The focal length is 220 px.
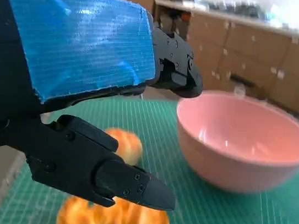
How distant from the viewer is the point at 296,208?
29.2cm

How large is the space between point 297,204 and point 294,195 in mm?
19

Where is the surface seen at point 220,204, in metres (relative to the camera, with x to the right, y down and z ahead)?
(0.096, 0.126, 0.283)

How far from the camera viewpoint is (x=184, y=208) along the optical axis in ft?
0.889

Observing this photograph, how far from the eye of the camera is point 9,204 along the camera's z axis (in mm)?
245

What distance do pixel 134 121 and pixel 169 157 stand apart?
0.124m

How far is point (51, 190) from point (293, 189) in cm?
35.5

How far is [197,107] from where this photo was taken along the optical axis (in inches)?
14.97

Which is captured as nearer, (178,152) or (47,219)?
(47,219)

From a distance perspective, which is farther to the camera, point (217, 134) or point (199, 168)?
point (217, 134)

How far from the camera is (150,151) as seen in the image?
367 mm

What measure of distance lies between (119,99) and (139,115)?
81mm

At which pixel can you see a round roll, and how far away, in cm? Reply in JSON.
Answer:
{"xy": [124, 145], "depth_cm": 30.5}

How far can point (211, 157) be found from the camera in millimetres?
246

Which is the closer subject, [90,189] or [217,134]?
[90,189]

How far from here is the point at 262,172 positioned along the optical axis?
232 millimetres

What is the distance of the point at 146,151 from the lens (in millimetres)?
362

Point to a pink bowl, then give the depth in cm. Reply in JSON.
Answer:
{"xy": [245, 144], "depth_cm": 37.8}

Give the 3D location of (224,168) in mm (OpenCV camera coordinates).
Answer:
(87, 66, 245)
